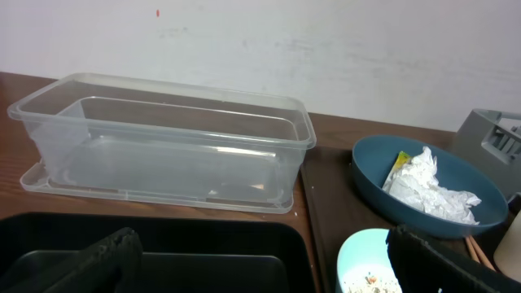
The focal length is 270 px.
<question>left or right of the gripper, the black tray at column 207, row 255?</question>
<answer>Left</answer>
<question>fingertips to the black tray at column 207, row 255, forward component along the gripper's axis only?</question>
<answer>About 119 mm</answer>
